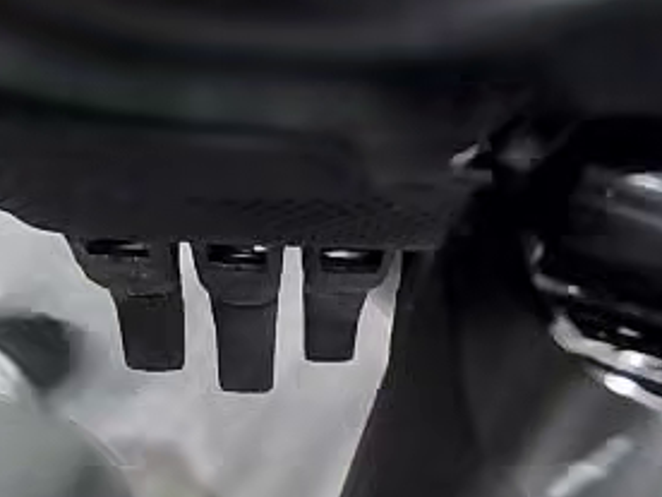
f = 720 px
The actual distance between the spot at <586, 320> and the spot at <332, 166> is close to 2.7 cm.
The vector from the spot at <605, 306> to the spot at <171, 274> has a length of 8.5 cm.
distance from the spot at <598, 334> to the spot at <327, 150> is roughly 2.9 cm
